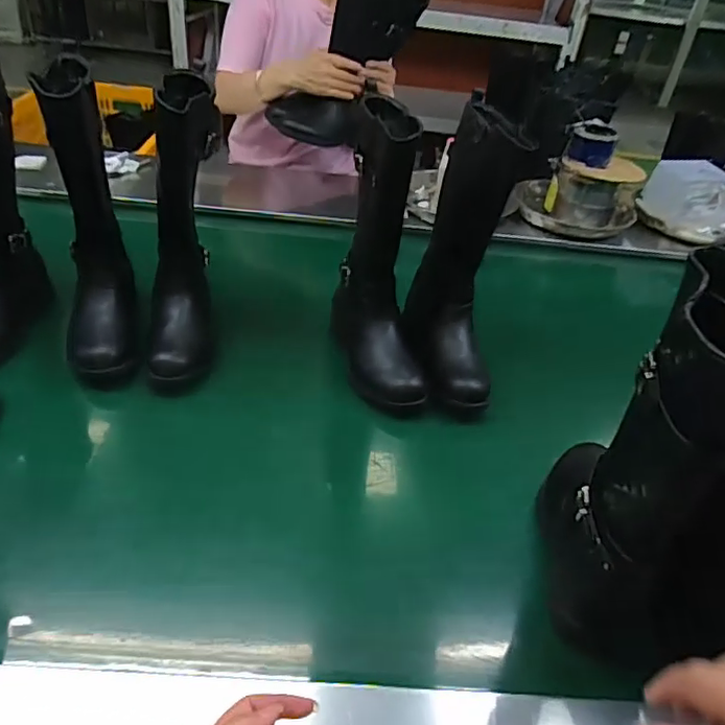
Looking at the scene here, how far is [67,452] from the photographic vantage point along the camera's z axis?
0.747 metres

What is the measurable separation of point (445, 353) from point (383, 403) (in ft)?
0.353

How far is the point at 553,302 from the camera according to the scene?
4.030 ft

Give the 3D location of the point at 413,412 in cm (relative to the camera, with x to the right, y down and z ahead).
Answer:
(6.3, 6.1, 71.7)

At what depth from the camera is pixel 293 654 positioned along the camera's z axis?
1.547 ft

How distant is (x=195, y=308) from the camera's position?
2.567 ft

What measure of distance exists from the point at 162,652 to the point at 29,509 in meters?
0.326

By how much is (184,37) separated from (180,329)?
6.316ft

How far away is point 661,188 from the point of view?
1212 millimetres

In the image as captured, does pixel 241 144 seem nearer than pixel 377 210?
No

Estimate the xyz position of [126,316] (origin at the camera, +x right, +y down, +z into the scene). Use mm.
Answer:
(-314, -62, 773)

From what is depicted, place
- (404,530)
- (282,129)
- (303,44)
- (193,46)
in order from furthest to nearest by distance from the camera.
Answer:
(193,46), (303,44), (282,129), (404,530)

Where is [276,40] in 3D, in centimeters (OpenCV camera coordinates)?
(-19.2, -71.7, 129.0)

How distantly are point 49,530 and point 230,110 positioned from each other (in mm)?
1009

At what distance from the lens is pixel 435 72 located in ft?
5.948

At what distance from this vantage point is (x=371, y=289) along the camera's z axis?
725 mm

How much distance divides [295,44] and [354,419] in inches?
38.49

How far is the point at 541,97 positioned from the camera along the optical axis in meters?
1.345

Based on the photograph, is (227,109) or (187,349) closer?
(187,349)

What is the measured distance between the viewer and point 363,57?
1109 mm

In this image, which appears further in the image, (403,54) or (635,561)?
(403,54)

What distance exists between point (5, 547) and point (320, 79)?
0.943m

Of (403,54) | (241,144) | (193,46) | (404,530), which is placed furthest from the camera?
(193,46)
